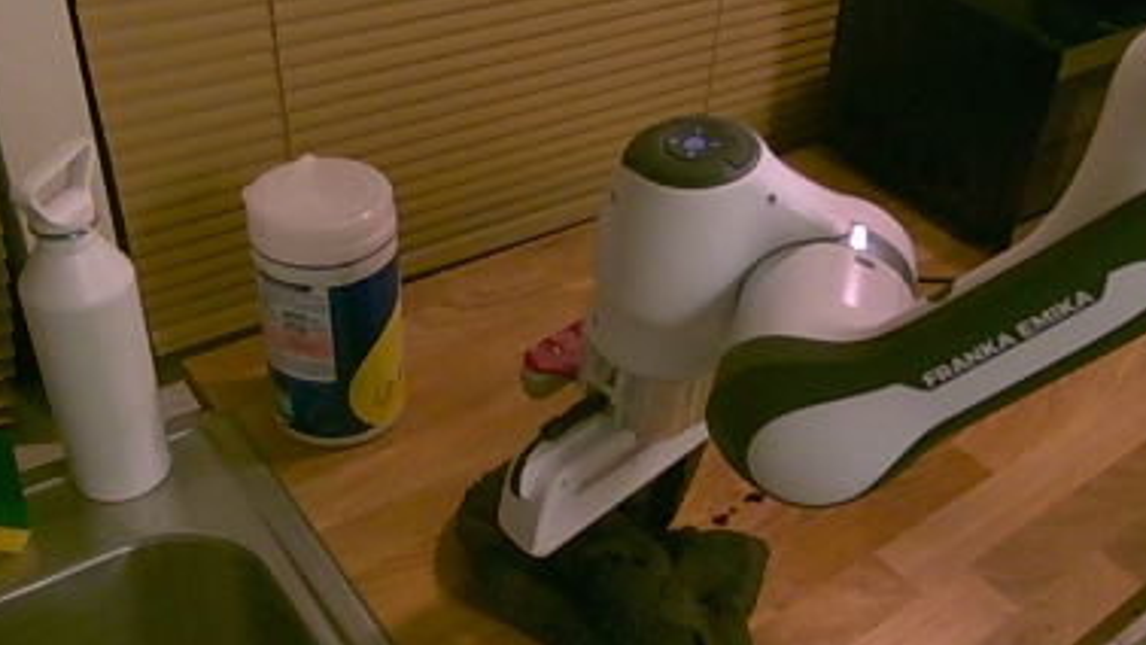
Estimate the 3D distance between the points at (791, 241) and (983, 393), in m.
0.134
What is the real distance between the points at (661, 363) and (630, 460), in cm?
9.4
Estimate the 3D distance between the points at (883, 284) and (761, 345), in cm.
7.9
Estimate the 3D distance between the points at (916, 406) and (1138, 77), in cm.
17.7
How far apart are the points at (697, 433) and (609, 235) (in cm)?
19.7
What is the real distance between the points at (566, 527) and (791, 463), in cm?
19.9
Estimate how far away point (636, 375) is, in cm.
67.5
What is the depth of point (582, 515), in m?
0.724
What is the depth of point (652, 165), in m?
0.617
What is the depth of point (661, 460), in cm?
76.6
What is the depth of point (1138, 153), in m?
0.517
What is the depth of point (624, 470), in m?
0.734
